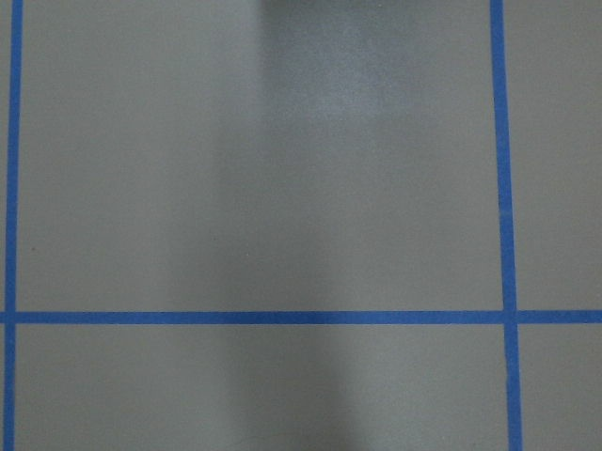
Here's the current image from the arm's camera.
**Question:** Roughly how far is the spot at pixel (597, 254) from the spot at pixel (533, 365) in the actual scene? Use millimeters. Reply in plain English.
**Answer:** roughly 93 millimetres

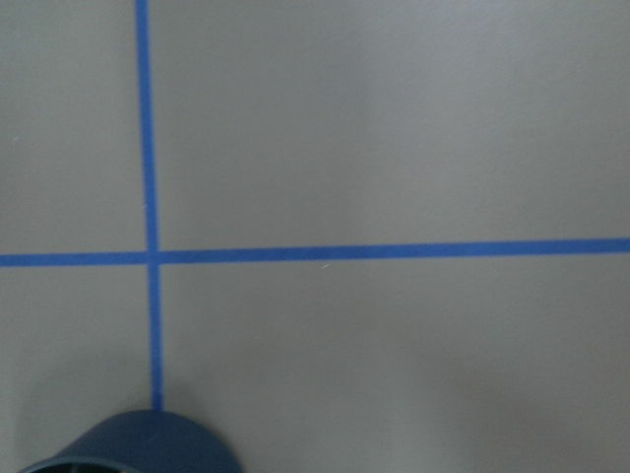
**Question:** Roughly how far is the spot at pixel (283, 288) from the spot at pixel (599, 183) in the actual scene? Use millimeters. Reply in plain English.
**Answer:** roughly 230 millimetres

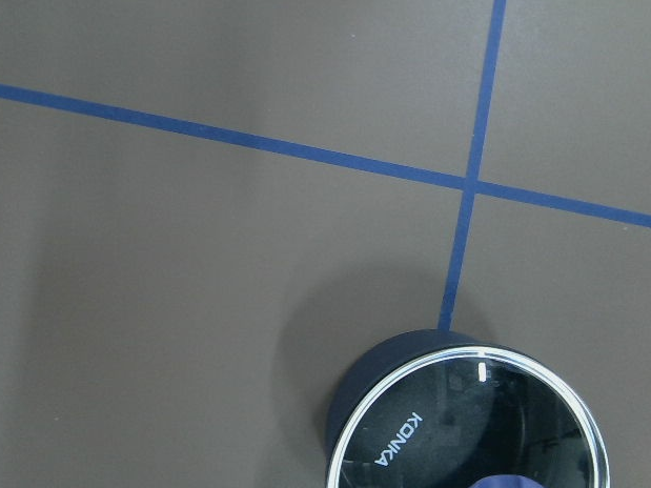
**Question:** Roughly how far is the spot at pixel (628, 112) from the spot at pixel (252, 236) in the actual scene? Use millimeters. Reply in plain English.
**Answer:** roughly 318 millimetres

